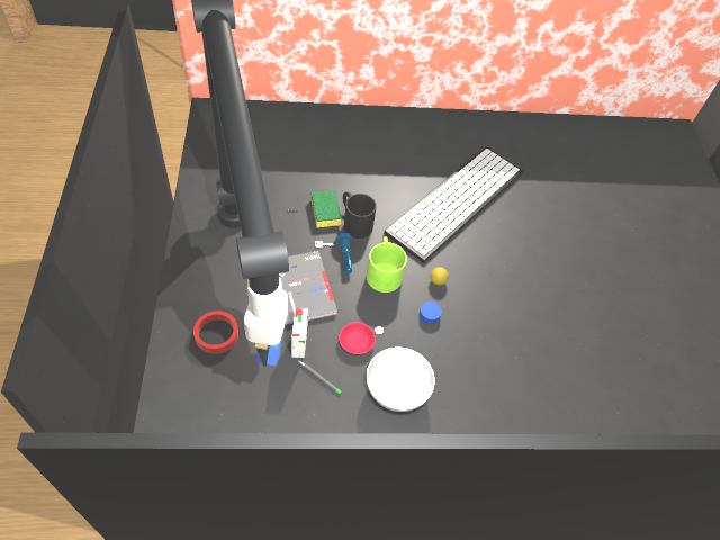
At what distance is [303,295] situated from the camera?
1.51 m

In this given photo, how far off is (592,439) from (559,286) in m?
0.78

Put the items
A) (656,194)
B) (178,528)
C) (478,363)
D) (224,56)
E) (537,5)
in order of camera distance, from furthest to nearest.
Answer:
(656,194) > (537,5) > (478,363) > (178,528) > (224,56)

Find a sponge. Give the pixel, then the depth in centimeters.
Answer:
[325,208], 164.3 centimeters

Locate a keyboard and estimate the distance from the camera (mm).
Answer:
(452, 204), 1703 mm

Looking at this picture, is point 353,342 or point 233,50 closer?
point 233,50

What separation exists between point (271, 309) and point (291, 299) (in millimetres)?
476

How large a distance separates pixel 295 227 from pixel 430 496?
817 mm

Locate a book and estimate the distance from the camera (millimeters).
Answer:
(307,287), 1523 millimeters

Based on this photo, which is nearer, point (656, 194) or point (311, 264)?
point (311, 264)

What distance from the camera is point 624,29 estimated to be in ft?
5.70

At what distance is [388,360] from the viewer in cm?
142.0

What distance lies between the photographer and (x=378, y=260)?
1.58 meters

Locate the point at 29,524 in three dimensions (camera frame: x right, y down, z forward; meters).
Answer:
(-0.921, 0.711, 1.843)

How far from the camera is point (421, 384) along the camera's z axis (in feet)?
4.61

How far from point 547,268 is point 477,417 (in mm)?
452

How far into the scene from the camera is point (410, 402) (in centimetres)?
138.6

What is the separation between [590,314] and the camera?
61.43 inches

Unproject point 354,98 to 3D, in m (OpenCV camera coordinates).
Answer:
(-0.015, -0.493, 1.901)

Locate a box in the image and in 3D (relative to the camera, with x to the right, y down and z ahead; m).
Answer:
(299,332), at (-0.124, 0.129, 1.365)

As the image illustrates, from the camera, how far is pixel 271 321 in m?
1.05
